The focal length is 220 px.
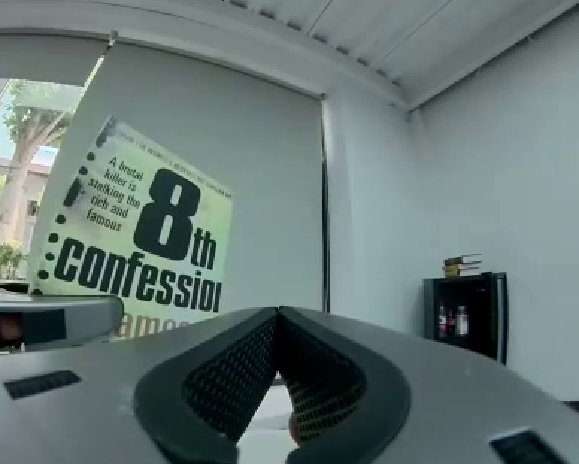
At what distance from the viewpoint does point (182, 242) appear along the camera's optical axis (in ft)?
0.720

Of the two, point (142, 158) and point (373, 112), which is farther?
point (373, 112)

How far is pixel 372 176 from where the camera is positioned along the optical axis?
160.5 cm

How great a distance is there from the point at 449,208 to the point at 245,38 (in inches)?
86.77

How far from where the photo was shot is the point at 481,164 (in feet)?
4.959

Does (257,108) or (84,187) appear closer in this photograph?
(84,187)

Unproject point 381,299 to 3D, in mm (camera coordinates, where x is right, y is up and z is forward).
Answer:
(611, -458, 1460)

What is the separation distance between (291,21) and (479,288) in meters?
2.378

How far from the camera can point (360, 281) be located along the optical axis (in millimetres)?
1391

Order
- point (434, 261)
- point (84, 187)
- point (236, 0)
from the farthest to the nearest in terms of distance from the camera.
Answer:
point (434, 261), point (236, 0), point (84, 187)

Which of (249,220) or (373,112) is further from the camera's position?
(373,112)

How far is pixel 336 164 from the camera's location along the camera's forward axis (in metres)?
1.617

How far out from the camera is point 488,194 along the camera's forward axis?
1.468 m

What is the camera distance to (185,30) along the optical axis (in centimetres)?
113.6

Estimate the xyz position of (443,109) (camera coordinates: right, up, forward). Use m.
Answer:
(1.541, 1.147, 1.775)

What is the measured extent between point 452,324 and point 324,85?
6.779 feet

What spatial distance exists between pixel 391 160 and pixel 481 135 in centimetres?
84.5

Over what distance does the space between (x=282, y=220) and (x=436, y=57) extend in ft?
6.897

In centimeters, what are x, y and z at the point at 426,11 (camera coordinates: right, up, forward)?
(110.1, 165.5, 109.9)

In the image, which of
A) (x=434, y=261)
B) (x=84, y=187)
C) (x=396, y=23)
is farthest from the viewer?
(x=434, y=261)

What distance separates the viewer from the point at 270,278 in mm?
1390

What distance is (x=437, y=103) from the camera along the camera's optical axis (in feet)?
6.000

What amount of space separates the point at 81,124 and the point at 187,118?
2.190 feet
